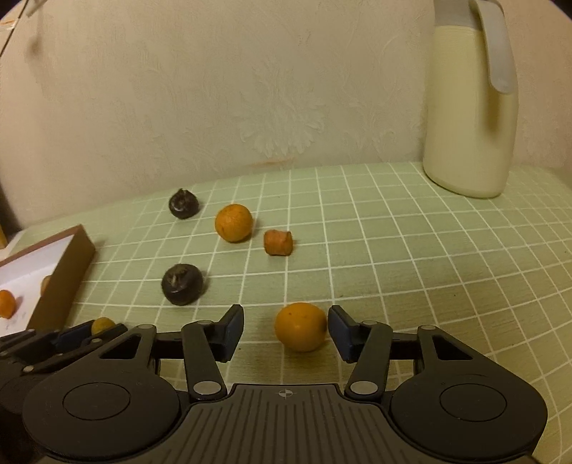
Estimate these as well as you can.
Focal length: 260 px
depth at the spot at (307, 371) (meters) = 0.161
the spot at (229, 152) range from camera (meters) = 0.404
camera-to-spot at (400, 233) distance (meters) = 0.250
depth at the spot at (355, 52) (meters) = 0.295
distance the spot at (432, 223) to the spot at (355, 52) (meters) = 0.258
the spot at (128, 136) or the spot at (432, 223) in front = spot at (432, 223)
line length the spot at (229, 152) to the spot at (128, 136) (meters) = 0.187
